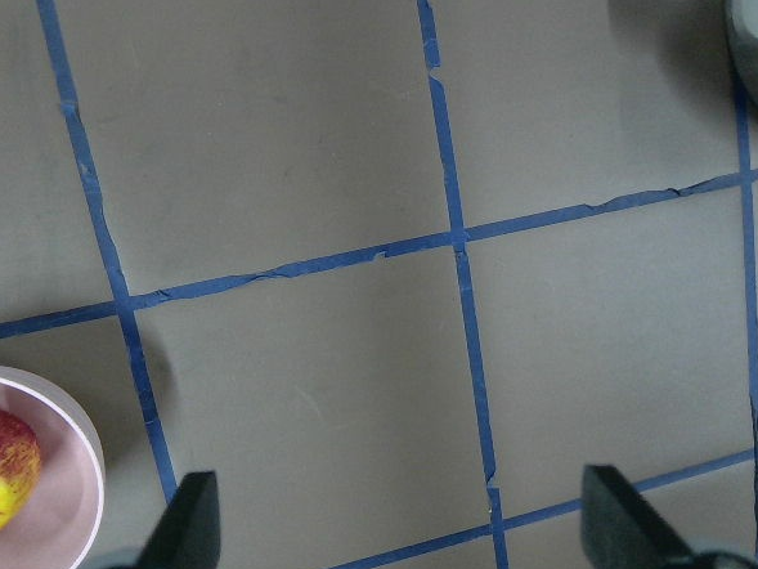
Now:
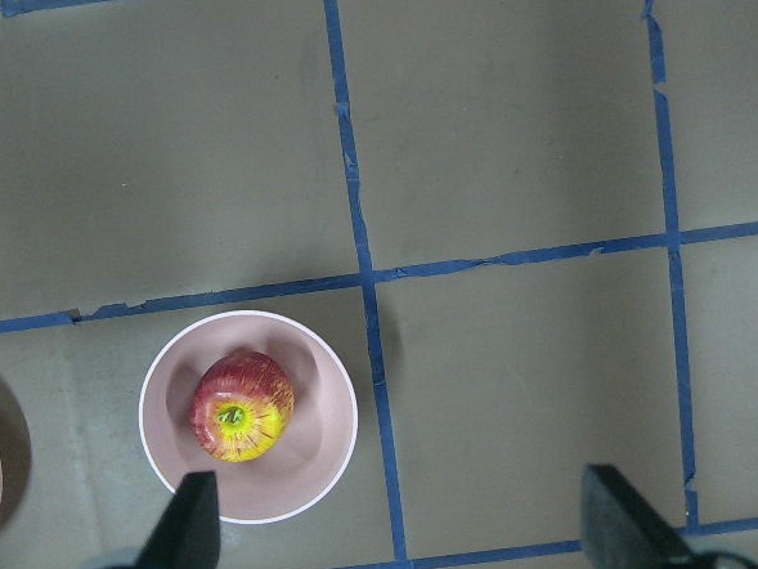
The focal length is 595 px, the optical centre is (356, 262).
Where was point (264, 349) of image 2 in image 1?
[4, 401]
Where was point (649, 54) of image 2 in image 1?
[420, 37]
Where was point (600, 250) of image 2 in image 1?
[384, 254]
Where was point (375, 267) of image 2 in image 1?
[132, 292]
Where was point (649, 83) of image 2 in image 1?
[423, 68]
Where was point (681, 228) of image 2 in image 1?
[466, 225]
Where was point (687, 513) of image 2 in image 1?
[491, 510]
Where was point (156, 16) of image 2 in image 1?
out of view
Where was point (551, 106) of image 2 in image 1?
[318, 97]
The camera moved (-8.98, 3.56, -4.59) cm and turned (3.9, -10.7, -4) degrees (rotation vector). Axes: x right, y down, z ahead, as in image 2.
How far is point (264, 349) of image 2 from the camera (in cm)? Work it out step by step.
In image 1: (4, 401)
Lens distortion: small
With the camera's turn undone = (4, 401) rotated by (-3.9, 10.7, 4) degrees = (127, 411)
Shift in x = 127 - 264 = -137 px
Pixels from centre = 127 - 356 = -229 px
Depth = (focal length · move right - pixels from centre · move ahead) / shift = (595 · (-8.98) - (-229) · (-4.59)) / (-137) = (-5343.1 - 1051.11) / (-137) = -6394.21 / (-137) = 46.7 cm
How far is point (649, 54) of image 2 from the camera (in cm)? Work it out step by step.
In image 1: (420, 37)
Lens distortion: small
With the camera's turn undone = (420, 37) rotated by (-3.9, 10.7, 4) degrees = (548, 83)
Shift in x = 548 - 649 = -101 px
Pixels from centre = 548 - 356 = 192 px
Depth = (focal length · move right - pixels from centre · move ahead) / shift = (595 · (-8.98) - 192 · (-4.59)) / (-101) = (-5343.1 - (-881.28)) / (-101) = -4461.82 / (-101) = 44.2 cm
